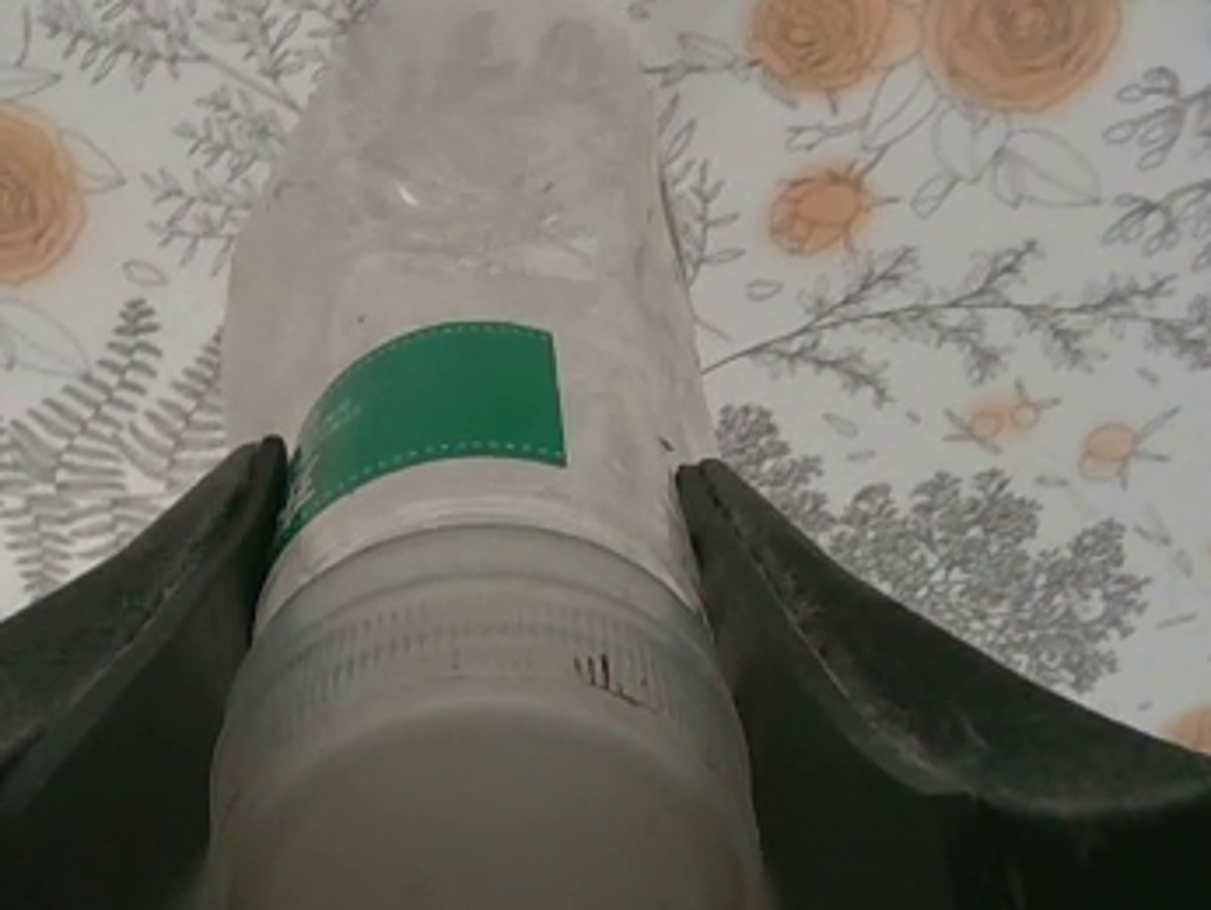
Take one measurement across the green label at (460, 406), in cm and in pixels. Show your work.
True span ≈ 2.6 cm
Endpoints: (295, 456), (554, 379)
Span in the image = √((554 - 295)² + (456 - 379)²) = 270 px
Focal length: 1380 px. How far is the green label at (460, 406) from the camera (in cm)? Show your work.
Depth = focal length × true span / span in the image = 1380 × 2.6 / 270 = 13.3 cm
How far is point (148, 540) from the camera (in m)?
0.11
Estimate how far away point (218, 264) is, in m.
0.30
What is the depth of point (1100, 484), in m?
0.32
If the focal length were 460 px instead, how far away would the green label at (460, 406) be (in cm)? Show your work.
Depth = focal length × true span / span in the image = 460 × 2.6 / 270 = 4.4 cm
